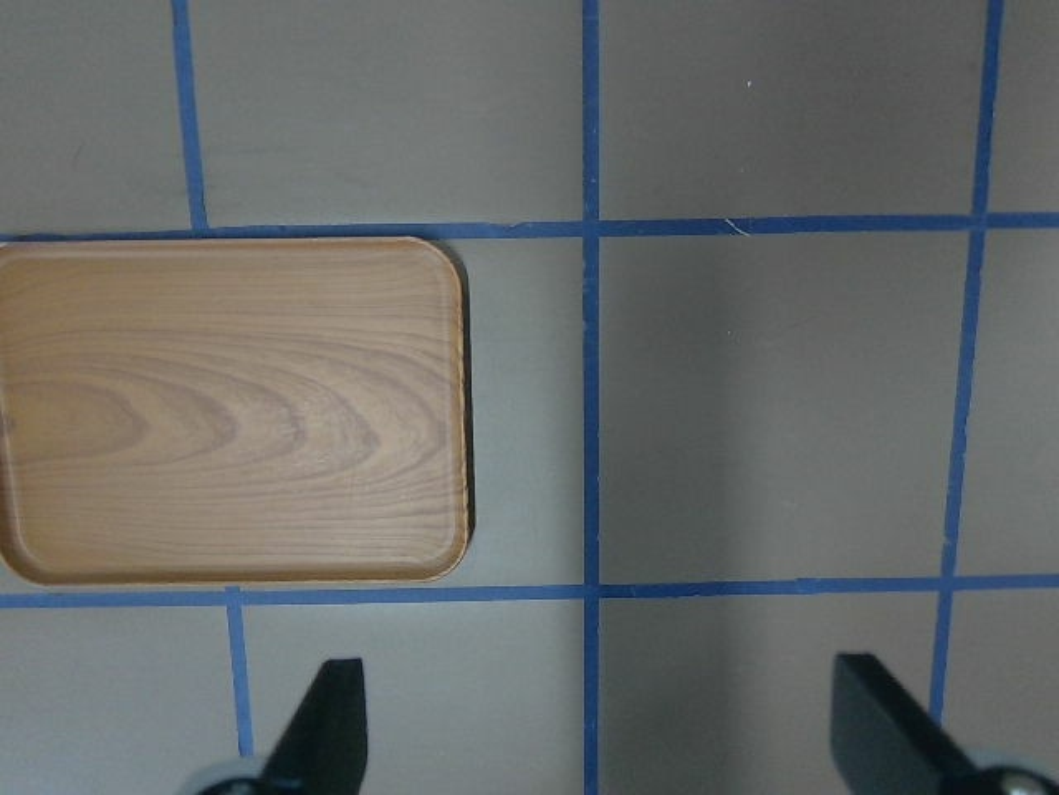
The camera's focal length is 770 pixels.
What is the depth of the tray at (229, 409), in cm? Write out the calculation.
Actual size ≈ 22.4 cm
Edge pixels: (232, 241), (234, 581)
Apparent size = √((234 - 232)² + (581 - 241)²) = 340 px
Distance = focal length × actual size / apparent size = 770 × 22.4 / 340 = 50.7 cm
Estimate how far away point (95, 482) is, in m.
0.501
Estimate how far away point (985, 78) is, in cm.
46.4
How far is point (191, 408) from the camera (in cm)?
49.3
